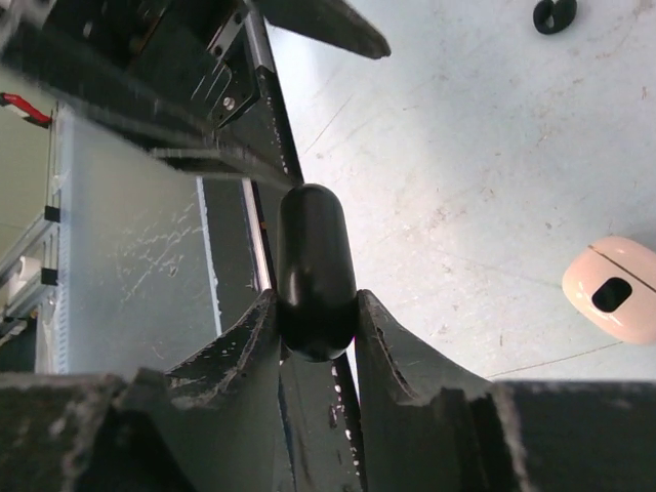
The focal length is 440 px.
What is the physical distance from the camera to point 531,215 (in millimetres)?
277

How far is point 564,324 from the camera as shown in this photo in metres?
0.253

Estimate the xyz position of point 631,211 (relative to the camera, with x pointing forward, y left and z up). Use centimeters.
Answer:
(24.4, -16.8, 1.9)

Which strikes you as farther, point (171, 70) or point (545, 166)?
point (545, 166)

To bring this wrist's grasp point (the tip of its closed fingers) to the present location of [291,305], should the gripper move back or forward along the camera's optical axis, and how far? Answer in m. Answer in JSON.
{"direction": "back", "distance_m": 0.023}

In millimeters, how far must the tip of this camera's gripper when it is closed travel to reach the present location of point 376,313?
36

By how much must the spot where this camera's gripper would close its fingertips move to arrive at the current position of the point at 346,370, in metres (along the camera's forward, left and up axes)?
(0.188, -0.018, -0.077)

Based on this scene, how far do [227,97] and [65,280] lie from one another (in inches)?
16.89

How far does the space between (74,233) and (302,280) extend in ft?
2.351

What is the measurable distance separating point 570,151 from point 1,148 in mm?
1638

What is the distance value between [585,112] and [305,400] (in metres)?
0.282

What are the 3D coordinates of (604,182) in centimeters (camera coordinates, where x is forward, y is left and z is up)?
(25.5, -15.9, 3.6)

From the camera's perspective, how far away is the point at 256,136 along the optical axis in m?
0.464

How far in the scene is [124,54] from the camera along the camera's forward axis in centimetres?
19.5

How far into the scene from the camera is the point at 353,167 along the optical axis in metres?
0.376

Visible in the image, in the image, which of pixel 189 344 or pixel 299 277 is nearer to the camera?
pixel 299 277

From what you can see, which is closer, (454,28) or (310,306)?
(310,306)

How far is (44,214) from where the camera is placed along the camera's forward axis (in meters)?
0.756

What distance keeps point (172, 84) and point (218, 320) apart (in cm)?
27.5

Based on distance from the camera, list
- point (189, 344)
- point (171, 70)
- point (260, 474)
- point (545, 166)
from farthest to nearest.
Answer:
point (189, 344) → point (545, 166) → point (171, 70) → point (260, 474)

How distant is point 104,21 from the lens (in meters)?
0.188

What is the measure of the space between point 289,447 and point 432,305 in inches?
6.46

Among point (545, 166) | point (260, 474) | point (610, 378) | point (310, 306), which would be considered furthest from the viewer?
point (545, 166)

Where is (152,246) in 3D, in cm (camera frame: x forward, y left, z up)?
(54.7, 22.0, -0.1)

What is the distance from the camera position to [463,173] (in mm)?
312

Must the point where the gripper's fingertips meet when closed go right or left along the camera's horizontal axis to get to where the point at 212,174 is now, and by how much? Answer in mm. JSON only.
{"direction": "left", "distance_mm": 57}

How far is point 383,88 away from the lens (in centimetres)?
37.3
